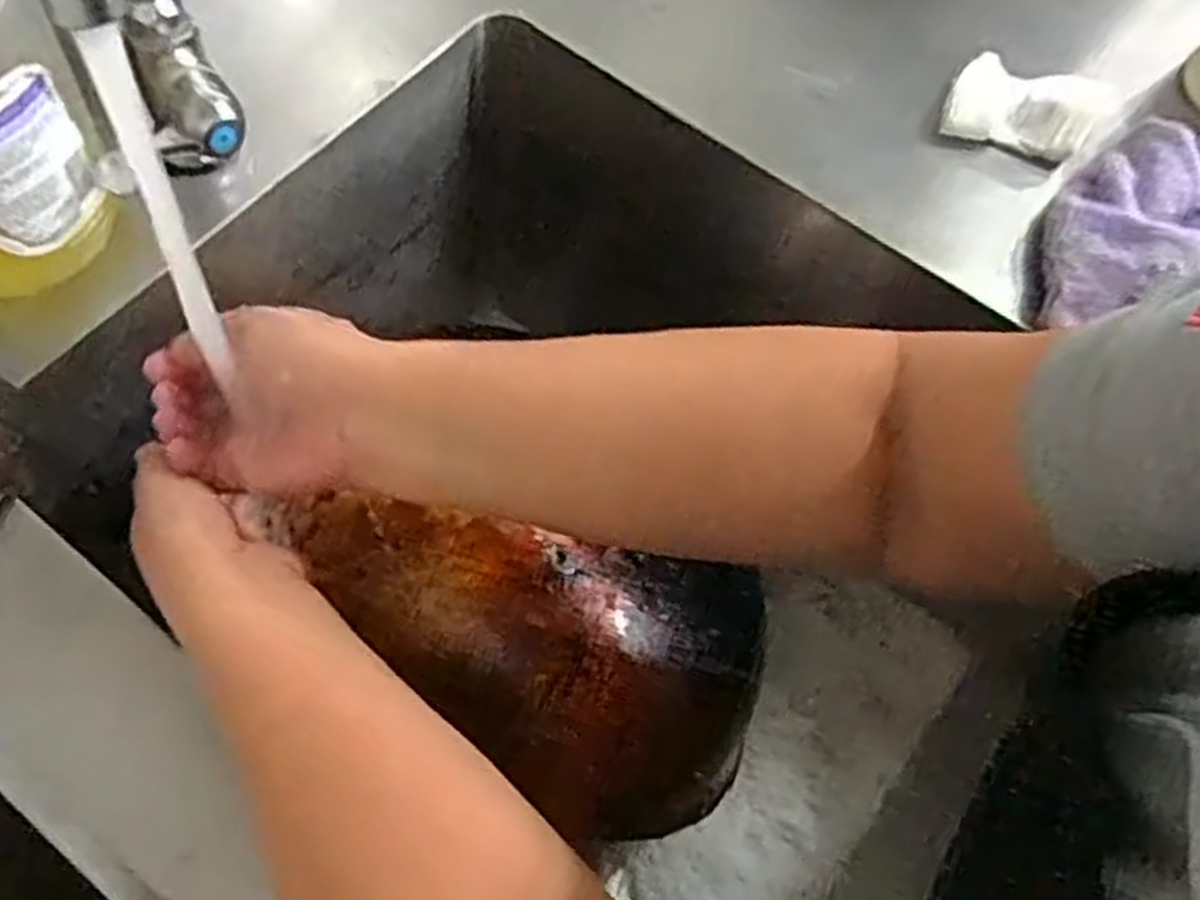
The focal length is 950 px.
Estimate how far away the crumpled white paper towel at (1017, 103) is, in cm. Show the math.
Edges: (947, 90), (1108, 131)
Actual size ≈ 9.5 cm
Apparent size = √((1108 − 947)² + (131 − 90)²) = 166 px
Depth = focal length × actual size / apparent size = 950 × 9.5 / 166 = 54.4 cm
